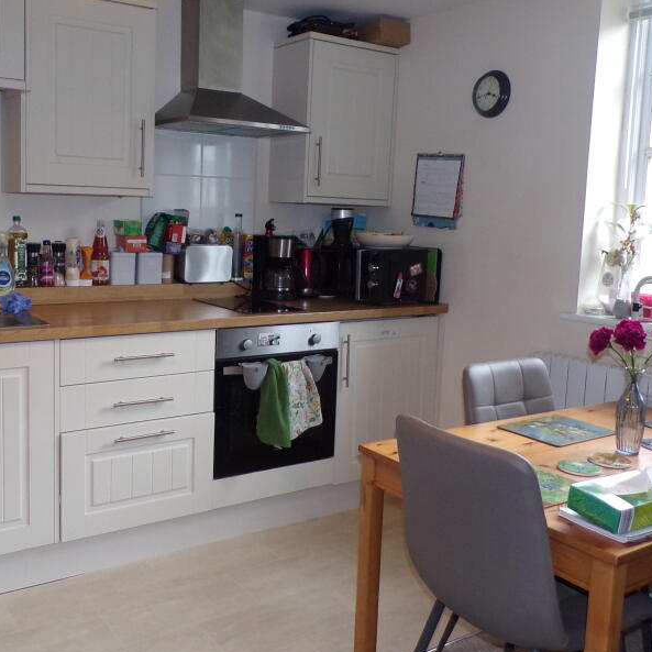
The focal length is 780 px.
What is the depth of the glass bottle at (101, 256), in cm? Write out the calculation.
Edge pixels: (100, 221), (98, 285)
True size ≈ 27.0 cm
Size in the image = sqrt((100 - 98)^2 + (285 - 221)^2) = 64 px
Depth = focal length * true size / size in the image = 780 * 27.0 / 64 = 329.1 cm
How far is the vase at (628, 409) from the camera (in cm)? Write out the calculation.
Edge pixels: (632, 374), (628, 456)
True size ≈ 20.7 cm
Size in the image = sqrt((632 - 628)^2 + (456 - 374)^2) = 82 px
Depth = focal length * true size / size in the image = 780 * 20.7 / 82 = 196.9 cm
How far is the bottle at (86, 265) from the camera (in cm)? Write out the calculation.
Edge pixels: (86, 245), (86, 286)
True size ≈ 17.3 cm
Size in the image = 286 - 245 = 41 px
Depth = focal length * true size / size in the image = 780 * 17.3 / 41 = 329.1 cm
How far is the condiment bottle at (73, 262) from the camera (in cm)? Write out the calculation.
Edge pixels: (73, 238), (72, 286)
True size ≈ 20.6 cm
Size in the image = sqrt((73 - 72)^2 + (286 - 238)^2) = 48 px
Depth = focal length * true size / size in the image = 780 * 20.6 / 48 = 334.8 cm
